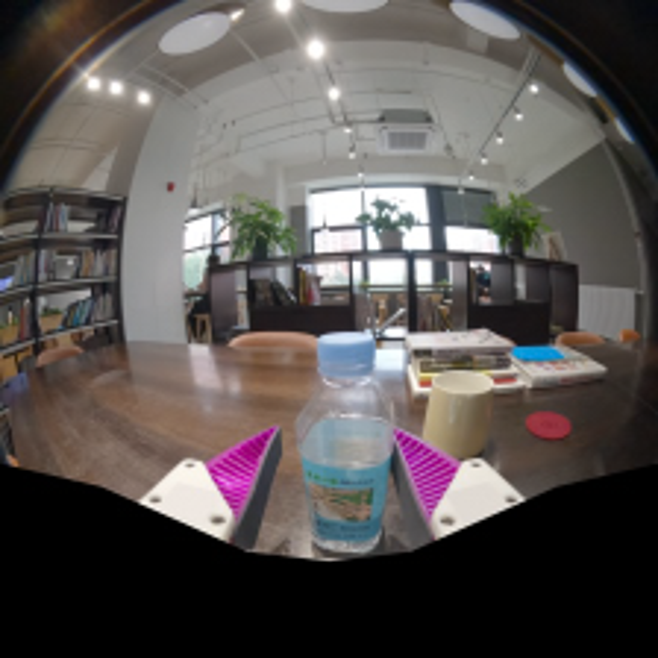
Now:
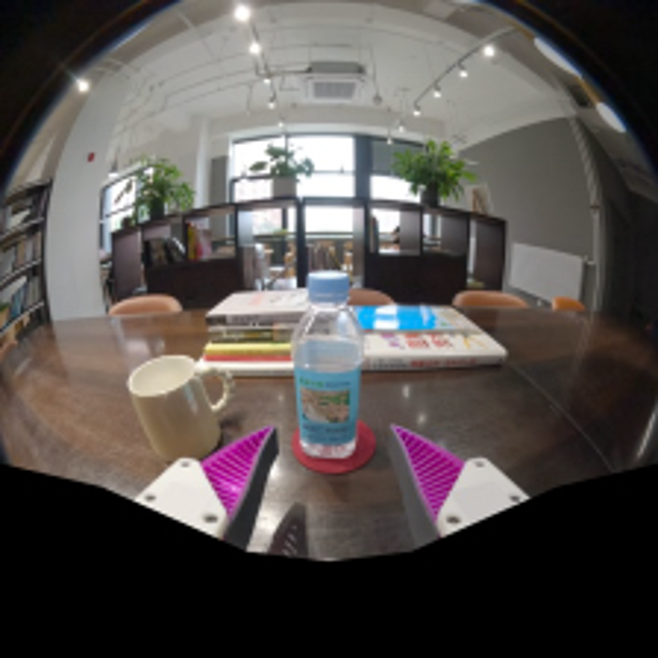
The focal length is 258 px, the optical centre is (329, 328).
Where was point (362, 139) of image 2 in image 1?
[433, 189]
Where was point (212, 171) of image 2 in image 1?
[292, 220]
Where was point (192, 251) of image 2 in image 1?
[303, 295]
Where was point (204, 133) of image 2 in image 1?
[281, 181]
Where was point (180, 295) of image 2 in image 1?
hidden
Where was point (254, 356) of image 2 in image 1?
hidden
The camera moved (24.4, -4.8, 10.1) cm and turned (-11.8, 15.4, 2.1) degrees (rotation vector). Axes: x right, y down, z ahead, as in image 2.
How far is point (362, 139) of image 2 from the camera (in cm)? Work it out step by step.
Match in image 1: (433, 189)
Lens distortion: too large to triangulate
Estimated depth ≈ 484.0 cm
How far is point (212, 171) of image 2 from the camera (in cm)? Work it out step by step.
Match in image 1: (292, 220)
Lens distortion: too large to triangulate
Estimated depth ≈ 479.1 cm
